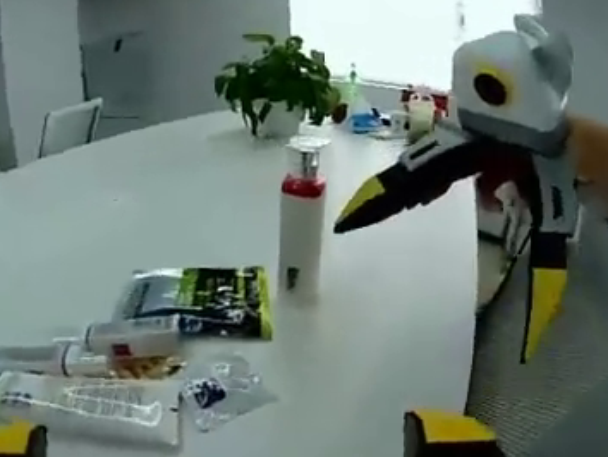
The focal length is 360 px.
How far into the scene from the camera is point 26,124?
2.071 meters

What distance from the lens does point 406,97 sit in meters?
1.413

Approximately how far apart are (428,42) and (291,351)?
8.024 ft

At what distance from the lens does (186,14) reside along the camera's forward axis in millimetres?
2558

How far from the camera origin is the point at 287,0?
7.542 ft

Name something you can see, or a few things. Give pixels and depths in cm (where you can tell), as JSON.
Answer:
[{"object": "green-and-black packet", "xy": [200, 299], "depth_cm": 36.2}, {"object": "red band", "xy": [303, 188]}, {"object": "small clear sachet", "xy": [222, 392]}]

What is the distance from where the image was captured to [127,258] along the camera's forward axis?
1.417 feet

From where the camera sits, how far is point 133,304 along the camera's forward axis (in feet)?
1.123

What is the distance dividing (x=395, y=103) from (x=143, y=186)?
2083 mm

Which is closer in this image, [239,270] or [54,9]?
[239,270]

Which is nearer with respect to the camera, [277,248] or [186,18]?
[277,248]

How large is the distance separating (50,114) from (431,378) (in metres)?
1.232

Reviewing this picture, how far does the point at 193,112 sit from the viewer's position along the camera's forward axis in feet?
9.536

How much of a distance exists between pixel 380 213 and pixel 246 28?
272.5cm

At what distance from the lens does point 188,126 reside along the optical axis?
4.370 ft

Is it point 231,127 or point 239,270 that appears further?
point 231,127

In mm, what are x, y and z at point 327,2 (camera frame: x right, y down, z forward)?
(252, -1615, 2271)

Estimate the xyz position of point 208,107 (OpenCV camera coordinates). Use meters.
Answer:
(-0.754, -1.018, 2.843)
